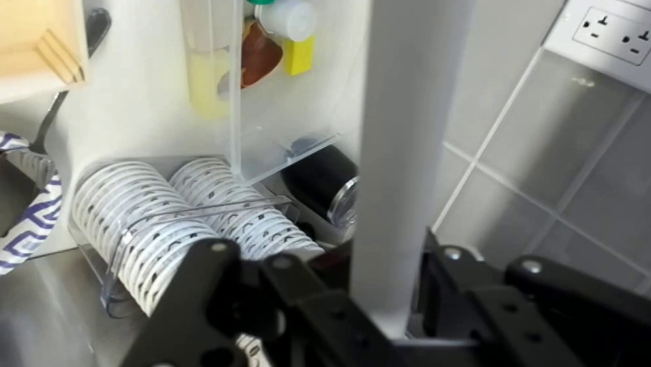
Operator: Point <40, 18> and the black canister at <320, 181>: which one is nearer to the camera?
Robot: point <40, 18>
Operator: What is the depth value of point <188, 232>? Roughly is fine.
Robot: 405 mm
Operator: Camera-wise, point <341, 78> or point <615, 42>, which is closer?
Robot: point <615, 42>
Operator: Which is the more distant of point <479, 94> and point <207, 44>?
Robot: point <479, 94>
